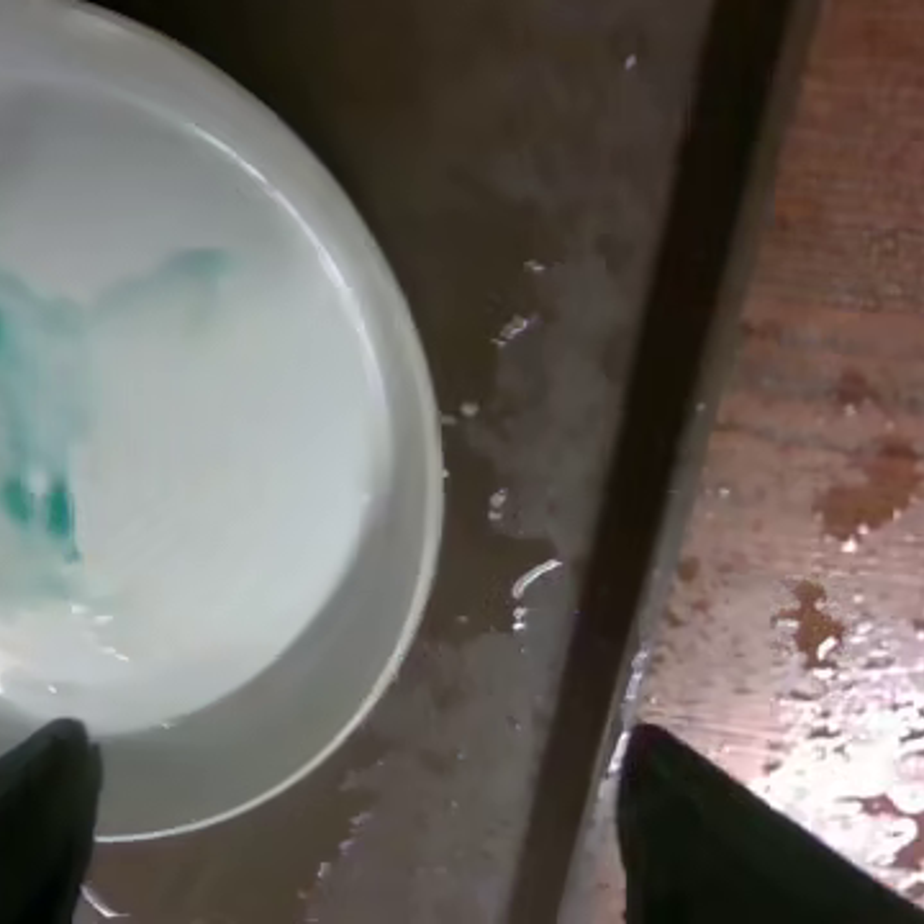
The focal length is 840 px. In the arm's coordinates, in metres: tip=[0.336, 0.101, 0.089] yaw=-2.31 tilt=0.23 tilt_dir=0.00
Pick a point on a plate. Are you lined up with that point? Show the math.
Plate: at (32, 422)
Spot straight below the gripper: (419, 512)
Error right in the picture ~ -0.092 m
Error up in the picture ~ 0.016 m
Picture right, in the arm's axes = (cos(yaw), sin(yaw)) = (cos(-2.31), sin(-2.31)) = (-0.674, -0.739)
Picture up, in the arm's axes = (-sin(yaw), cos(yaw)) = (0.739, -0.674)
Move = error right * picture right + error up * picture up = -0.092 * (-0.674, -0.739) + 0.016 * (0.739, -0.674) = (0.074, 0.057) m
New position = tip + move = (0.336, 0.101) + (0.074, 0.057) = (0.410, 0.158) m
Distance to move = sqrt(0.074**2 + 0.057**2) = 0.093 m
Lined up (within 0.02 m)? 0.093 >= 0.02, so no
